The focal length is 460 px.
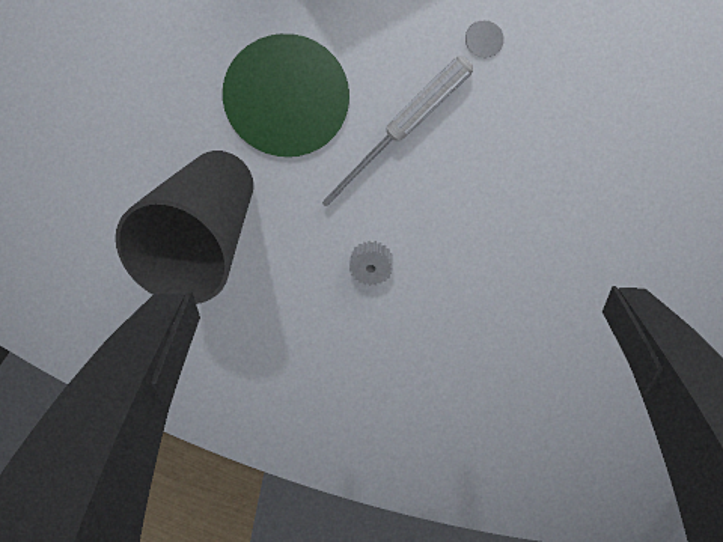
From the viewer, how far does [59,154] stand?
329 millimetres

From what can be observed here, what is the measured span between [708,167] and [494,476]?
1.589ft

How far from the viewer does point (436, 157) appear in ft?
1.049

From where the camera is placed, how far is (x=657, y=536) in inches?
31.53

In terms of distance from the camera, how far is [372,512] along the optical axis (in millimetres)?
2268

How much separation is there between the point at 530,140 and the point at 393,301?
0.181 meters

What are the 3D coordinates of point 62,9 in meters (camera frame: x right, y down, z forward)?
(-0.226, -0.196, 0.255)

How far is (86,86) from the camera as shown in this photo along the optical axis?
29.4cm

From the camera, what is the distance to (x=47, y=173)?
13.40 inches

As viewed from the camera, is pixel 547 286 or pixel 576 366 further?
pixel 576 366

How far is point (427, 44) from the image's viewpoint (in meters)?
0.272

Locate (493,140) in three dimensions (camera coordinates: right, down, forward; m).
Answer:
(0.094, -0.093, 0.308)

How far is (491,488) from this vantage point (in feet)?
1.998

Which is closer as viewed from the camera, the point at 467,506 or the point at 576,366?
the point at 576,366

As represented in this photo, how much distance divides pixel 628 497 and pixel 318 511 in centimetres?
202.4

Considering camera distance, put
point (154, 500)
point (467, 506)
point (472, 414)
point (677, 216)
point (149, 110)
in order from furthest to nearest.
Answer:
point (154, 500)
point (467, 506)
point (472, 414)
point (677, 216)
point (149, 110)

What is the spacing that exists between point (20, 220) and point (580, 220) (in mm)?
522

